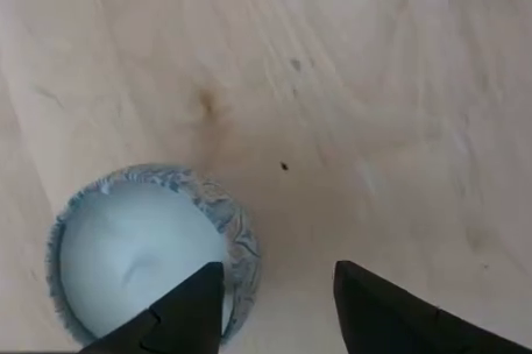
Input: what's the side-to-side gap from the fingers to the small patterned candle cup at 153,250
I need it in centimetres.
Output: Approximately 4 centimetres left.
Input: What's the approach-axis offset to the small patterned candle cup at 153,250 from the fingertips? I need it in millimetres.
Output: About 8 millimetres along the axis.
